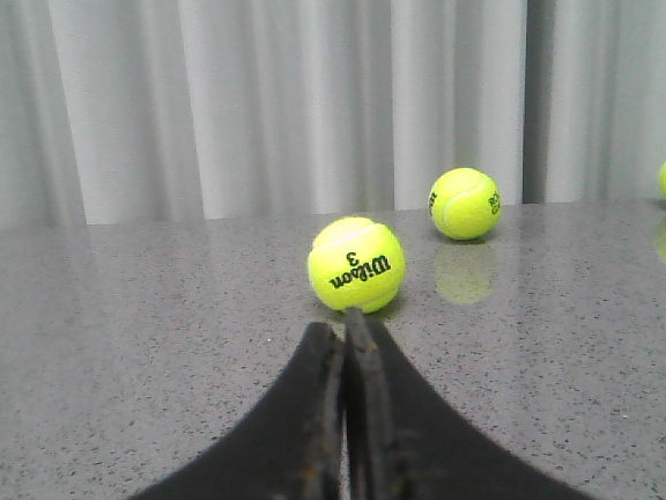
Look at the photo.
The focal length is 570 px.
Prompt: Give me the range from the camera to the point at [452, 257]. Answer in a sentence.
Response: Seen from the camera, the point at [452, 257] lies at a depth of 503 mm.

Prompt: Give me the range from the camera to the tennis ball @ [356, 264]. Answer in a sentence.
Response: Seen from the camera, the tennis ball @ [356, 264] lies at a depth of 370 mm.

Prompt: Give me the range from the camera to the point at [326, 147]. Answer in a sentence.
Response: Seen from the camera, the point at [326, 147] lies at a depth of 643 mm.

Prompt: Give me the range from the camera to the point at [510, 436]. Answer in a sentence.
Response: Seen from the camera, the point at [510, 436] lies at a depth of 267 mm.

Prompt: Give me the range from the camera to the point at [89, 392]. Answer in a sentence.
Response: Seen from the camera, the point at [89, 392] lies at a depth of 334 mm.

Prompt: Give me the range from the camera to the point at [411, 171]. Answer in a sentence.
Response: Seen from the camera, the point at [411, 171] lies at a depth of 646 mm.

